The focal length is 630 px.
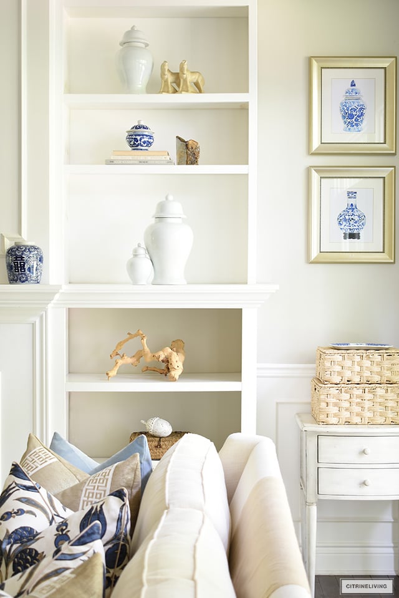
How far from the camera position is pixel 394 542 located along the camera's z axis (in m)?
2.94

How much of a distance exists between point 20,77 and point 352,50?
1508 mm

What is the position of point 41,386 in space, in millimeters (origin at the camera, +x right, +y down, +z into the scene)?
(-647, 358, 2564)

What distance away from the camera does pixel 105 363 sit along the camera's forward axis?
293cm

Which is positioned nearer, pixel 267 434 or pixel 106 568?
pixel 106 568

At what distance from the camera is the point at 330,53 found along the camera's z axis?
2914 mm

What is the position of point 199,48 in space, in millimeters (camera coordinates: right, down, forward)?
(1, -1158, 2893)

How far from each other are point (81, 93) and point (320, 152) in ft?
3.68

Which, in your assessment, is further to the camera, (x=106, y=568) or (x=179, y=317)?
(x=179, y=317)

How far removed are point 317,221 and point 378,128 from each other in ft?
1.71

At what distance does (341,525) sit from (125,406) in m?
1.16

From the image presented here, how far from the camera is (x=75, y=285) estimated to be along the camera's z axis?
2557 millimetres

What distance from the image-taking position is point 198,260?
2.94 metres

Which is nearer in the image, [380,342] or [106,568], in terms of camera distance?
[106,568]

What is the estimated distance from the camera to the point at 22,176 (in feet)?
8.43

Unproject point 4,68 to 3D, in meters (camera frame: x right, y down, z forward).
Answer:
(-0.80, -0.95, 2.58)

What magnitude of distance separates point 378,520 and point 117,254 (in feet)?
5.76

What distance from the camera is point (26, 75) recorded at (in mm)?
2580

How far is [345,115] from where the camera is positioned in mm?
2920

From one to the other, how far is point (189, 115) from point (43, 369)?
1329 millimetres

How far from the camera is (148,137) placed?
270 cm
